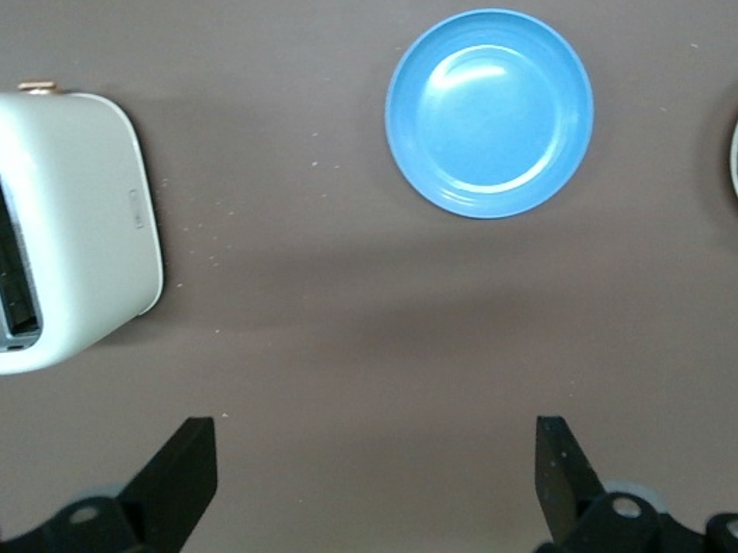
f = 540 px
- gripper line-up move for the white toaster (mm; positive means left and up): 263, 15
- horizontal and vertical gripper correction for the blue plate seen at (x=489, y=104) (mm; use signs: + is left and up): -86, 146
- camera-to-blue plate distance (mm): 536
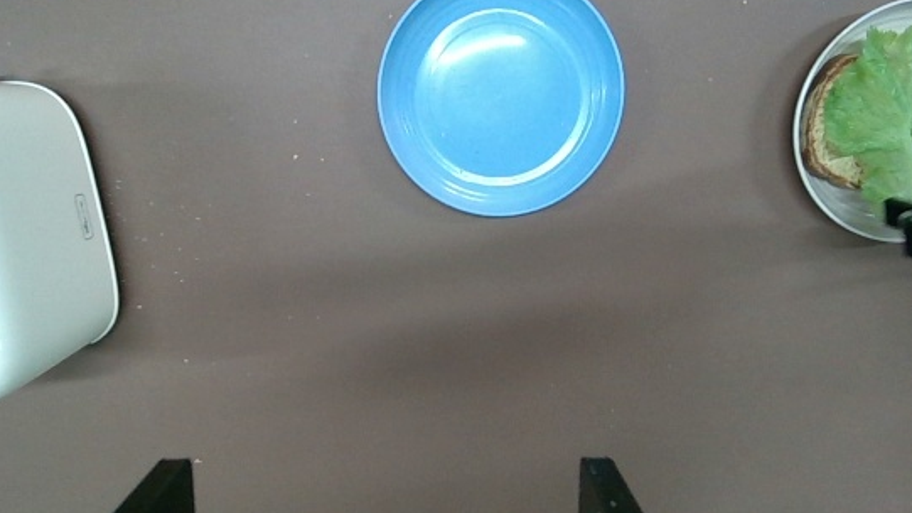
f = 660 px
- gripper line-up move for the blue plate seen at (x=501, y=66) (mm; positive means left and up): -68, 159
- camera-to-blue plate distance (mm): 538
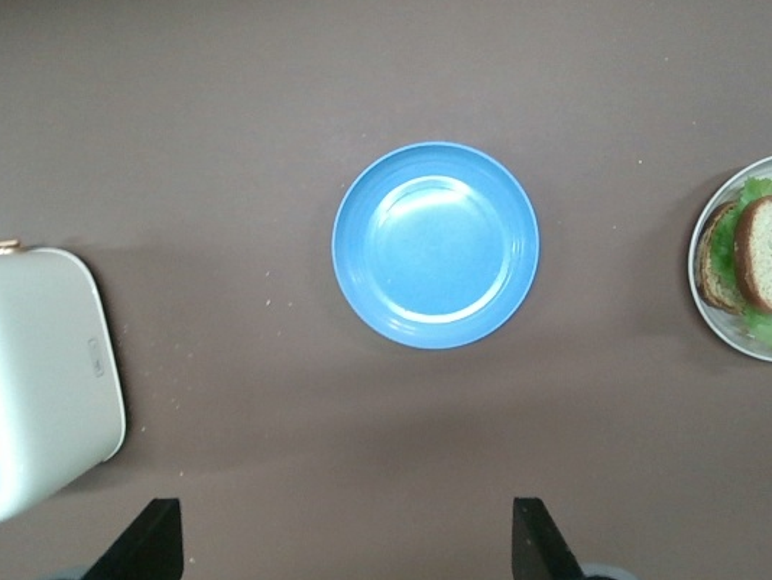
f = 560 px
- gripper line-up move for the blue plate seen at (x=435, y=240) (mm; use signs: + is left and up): -60, 83
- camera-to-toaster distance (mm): 453
